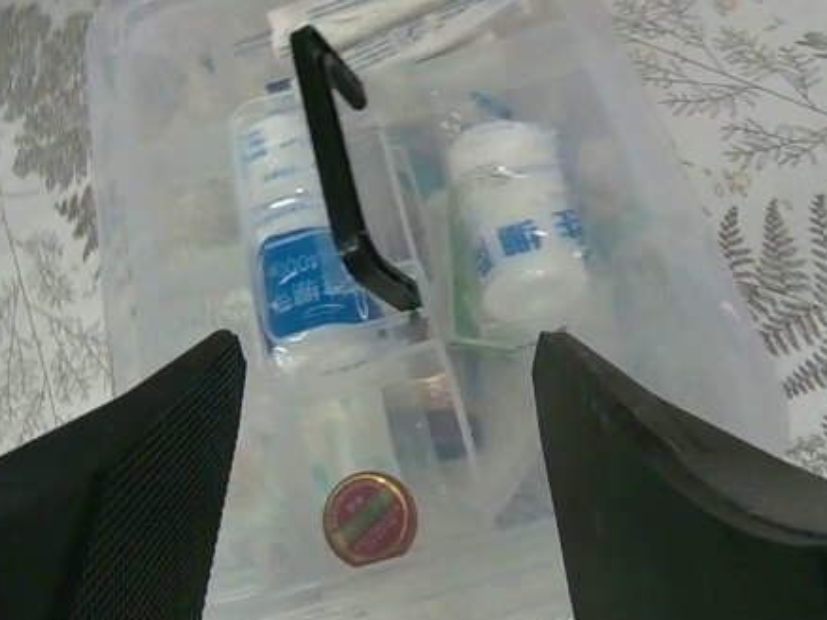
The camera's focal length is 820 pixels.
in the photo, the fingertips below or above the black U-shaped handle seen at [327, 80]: below
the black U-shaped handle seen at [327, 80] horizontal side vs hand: left
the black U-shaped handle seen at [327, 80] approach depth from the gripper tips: 9 centimeters
